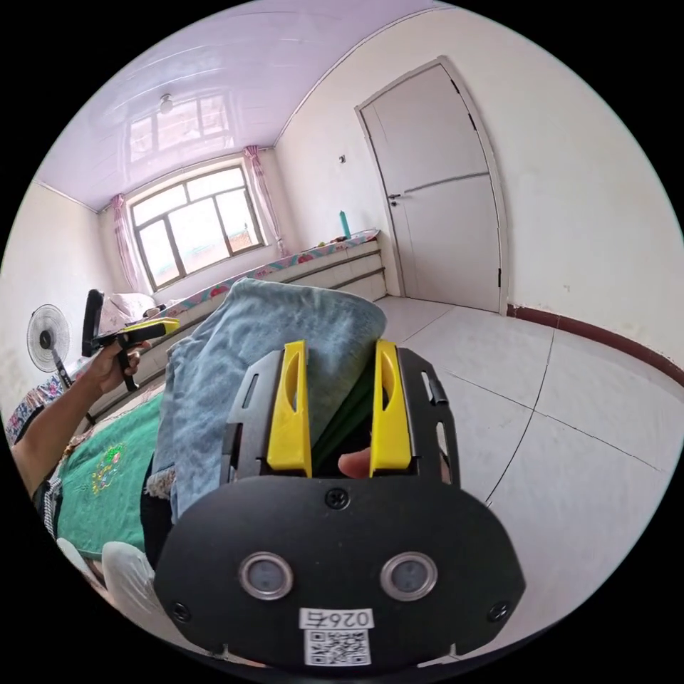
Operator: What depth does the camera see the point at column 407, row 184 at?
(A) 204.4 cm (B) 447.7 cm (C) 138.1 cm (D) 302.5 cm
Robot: (C) 138.1 cm
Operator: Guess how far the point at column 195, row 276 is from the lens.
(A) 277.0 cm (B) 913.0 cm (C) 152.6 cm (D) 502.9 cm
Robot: (A) 277.0 cm
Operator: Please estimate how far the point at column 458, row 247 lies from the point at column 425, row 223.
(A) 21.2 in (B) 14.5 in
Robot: (B) 14.5 in
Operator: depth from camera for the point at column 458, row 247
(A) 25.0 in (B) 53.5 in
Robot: (B) 53.5 in
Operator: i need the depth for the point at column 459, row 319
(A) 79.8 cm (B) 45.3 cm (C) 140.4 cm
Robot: (C) 140.4 cm
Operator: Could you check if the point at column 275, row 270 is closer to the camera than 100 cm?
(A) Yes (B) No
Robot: (B) No
